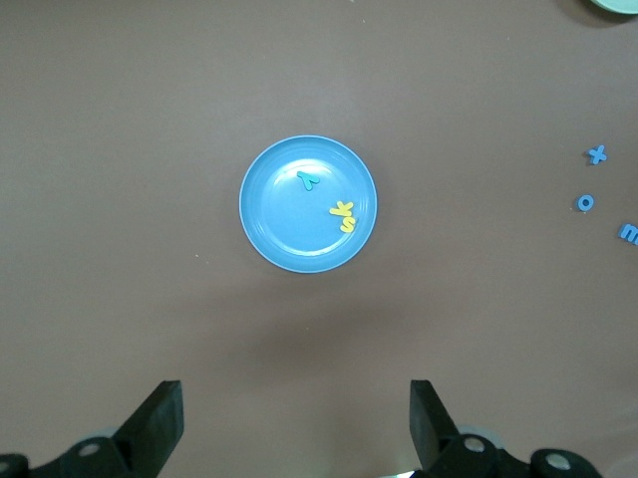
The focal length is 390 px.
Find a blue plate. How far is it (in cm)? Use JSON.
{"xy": [309, 193], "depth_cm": 57.1}
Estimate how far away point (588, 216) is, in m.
0.609
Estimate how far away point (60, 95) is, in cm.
53.4
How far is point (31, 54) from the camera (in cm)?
52.4
